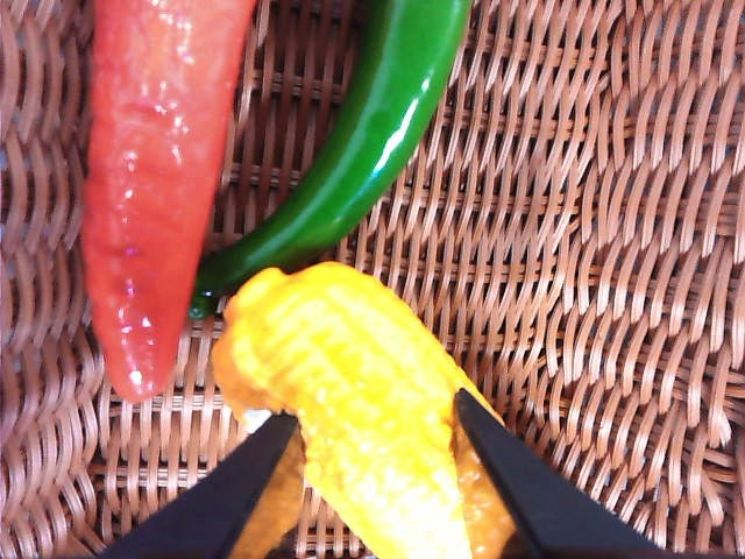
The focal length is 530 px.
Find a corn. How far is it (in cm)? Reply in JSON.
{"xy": [362, 408], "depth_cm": 11.1}
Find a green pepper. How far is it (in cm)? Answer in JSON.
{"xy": [362, 140], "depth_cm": 12.4}
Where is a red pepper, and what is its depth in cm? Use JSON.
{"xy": [153, 175], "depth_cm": 11.5}
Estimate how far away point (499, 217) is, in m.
0.165
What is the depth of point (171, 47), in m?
0.108
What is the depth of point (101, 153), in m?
0.114
